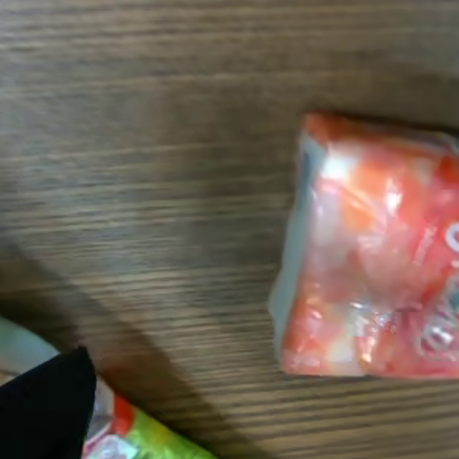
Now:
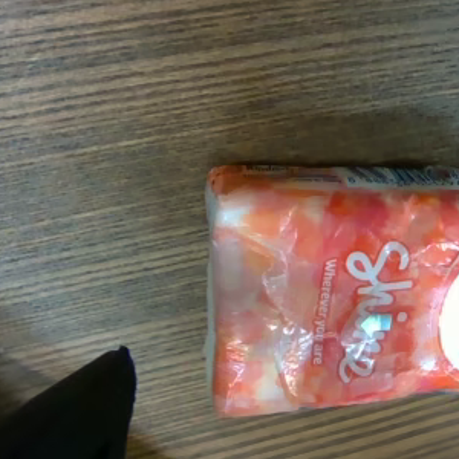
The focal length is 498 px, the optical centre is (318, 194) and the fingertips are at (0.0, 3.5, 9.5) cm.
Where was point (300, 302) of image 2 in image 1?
[390, 267]
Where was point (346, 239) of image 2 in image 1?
[451, 207]
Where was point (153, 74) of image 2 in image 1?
[264, 6]
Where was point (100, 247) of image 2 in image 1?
[177, 183]
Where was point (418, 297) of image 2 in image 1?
out of view
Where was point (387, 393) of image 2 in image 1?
[457, 372]
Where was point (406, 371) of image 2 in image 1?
out of view
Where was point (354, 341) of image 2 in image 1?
[436, 315]
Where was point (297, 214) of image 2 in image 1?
[405, 175]
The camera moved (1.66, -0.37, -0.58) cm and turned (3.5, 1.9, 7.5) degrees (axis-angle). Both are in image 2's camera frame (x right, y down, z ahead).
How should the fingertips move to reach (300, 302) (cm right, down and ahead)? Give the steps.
Match in image 1: (390, 267)
Lens distortion: small
Corrected for the turn = (390, 267) rotated by (-3.5, -1.9, -7.5) degrees = (385, 289)
Shift in x = 385 - 300 = 85 px
Pixels from centre = 385 - 318 = 67 px
Depth = (focal length · move right - pixels from centre · move ahead) / shift = (498 · 1.66 - 67 · (-0.58)) / 85 = (826.68 - (-38.86)) / 85 = 865.54 / 85 = 10.2 cm
Right of the camera = (x - centre x) · depth / focal length = (300 - 318) · 10.2 / 498 = -0.4 cm
Down from the camera = (y - centre y) · depth / focal length = (302 - 194) · 10.2 / 498 = 2.2 cm
Offset = (right, down, depth) - fingertips = (-0.4, 2.2, 10.2) - (0.0, 3.5, 9.5) = (-0.4, -1.3, 0.7) cm
Is that point where the fingertips would close? maybe
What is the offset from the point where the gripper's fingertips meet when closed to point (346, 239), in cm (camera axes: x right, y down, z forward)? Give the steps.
Match in image 1: (451, 207)
Lens distortion: small
Corrected for the turn = (451, 207) rotated by (-3.5, -1.9, -7.5) degrees = (436, 221)
Shift in x = 436 - 346 = 90 px
Pixels from centre = 436 - 318 = 118 px
Depth = (focal length · move right - pixels from centre · move ahead) / shift = (498 · 1.66 - 118 · (-0.58)) / 90 = (826.68 - (-68.44)) / 90 = 895.12 / 90 = 9.9 cm
Right of the camera = (x - centre x) · depth / focal length = (346 - 318) · 9.9 / 498 = 0.6 cm
Down from the camera = (y - centre y) · depth / focal length = (239 - 194) · 9.9 / 498 = 0.9 cm
Offset = (right, down, depth) - fingertips = (0.6, 0.9, 9.9) - (0.0, 3.5, 9.5) = (0.6, -2.6, 0.4) cm
Is that point where the fingertips would close? no
